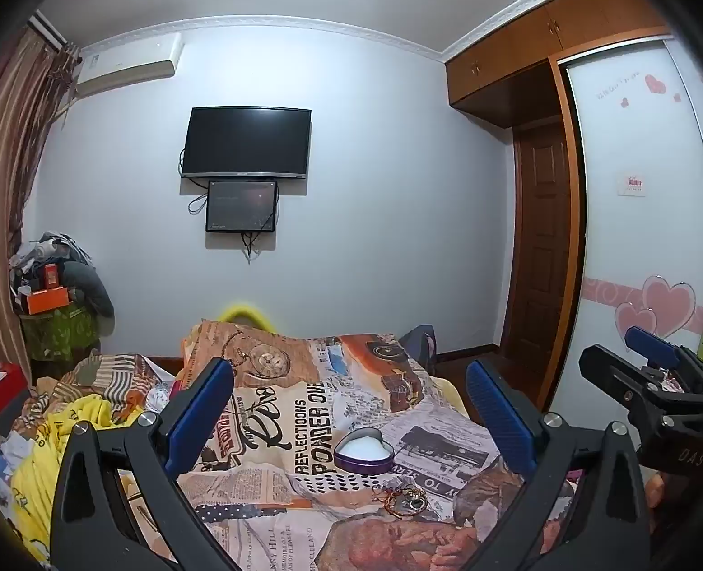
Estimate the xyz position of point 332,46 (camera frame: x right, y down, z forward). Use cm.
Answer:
(-13.0, -167.4, 140.6)

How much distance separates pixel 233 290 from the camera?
5.004 ft

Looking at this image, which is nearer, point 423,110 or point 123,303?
point 123,303

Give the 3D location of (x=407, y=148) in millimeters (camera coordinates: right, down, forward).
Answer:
(387, -932, 1706)

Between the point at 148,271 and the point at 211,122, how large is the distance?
0.945m

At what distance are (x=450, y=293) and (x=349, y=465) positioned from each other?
5.928ft

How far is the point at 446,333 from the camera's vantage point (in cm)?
207.3

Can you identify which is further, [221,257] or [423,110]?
[423,110]

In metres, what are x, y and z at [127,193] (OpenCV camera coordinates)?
(-1.352, -0.550, 1.198)

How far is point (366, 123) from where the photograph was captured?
1.588m

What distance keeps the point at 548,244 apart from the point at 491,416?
7.137ft

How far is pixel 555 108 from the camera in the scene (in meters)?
1.264

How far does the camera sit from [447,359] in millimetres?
2125

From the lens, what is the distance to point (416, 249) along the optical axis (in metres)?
1.850

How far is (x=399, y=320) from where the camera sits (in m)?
1.909

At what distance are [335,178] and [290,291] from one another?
736mm

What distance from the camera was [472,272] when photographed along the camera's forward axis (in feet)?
6.724

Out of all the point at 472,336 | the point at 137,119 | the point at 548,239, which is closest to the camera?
the point at 137,119

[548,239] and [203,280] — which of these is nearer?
[203,280]

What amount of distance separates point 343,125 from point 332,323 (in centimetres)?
127.3

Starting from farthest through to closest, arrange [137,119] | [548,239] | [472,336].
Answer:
[472,336] > [548,239] > [137,119]

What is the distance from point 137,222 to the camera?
1.258 metres

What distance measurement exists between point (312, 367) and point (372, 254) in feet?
3.453
